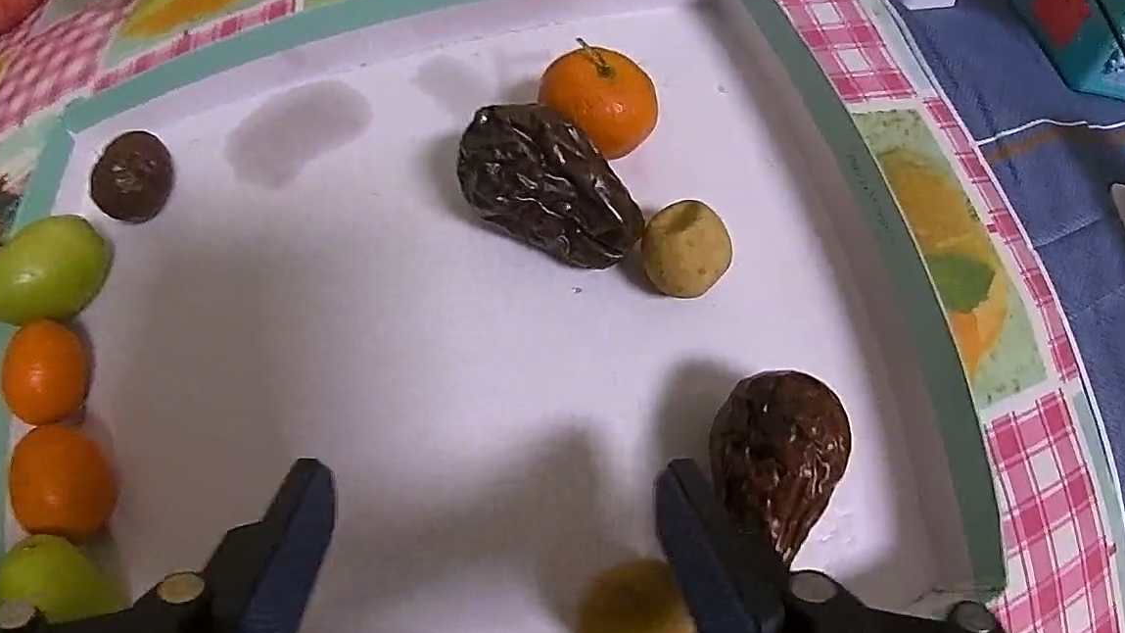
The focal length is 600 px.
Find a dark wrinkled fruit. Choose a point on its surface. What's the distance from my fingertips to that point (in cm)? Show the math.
Where the fingertips would meet: at (495, 481), depth ≈ 12.9 cm
Dark wrinkled fruit: at (529, 170), depth ≈ 14.2 cm
Forward = object depth - fingertip depth = 14.2 - 12.9 = 1.3 cm
Right of the fingertips ≈ 0.8 cm
Down from the fingertips ≈ -7.2 cm
Straight-line distance = √(forward² + right² + down²) = √(1.3² + 0.8² + (-7.2)²) = 7.4 cm
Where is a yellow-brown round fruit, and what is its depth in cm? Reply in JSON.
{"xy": [637, 625], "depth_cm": 10.6}
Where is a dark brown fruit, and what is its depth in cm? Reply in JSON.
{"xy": [131, 178], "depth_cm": 17.4}
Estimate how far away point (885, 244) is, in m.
0.132
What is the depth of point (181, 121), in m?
0.213
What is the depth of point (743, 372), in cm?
14.3
